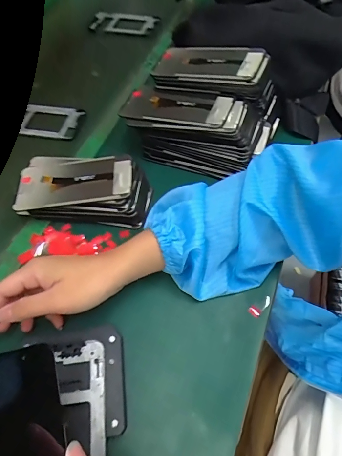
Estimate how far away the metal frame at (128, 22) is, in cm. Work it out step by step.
Opposite edges: (92, 21), (155, 27)
Actual size ≈ 14.0 cm
Apparent size = √((155 − 92)² + (27 − 21)²) = 63 px
Focal length ≈ 310 px
Distance from the camera = focal length × actual size / apparent size = 310 × 14.0 / 63 = 68.9 cm
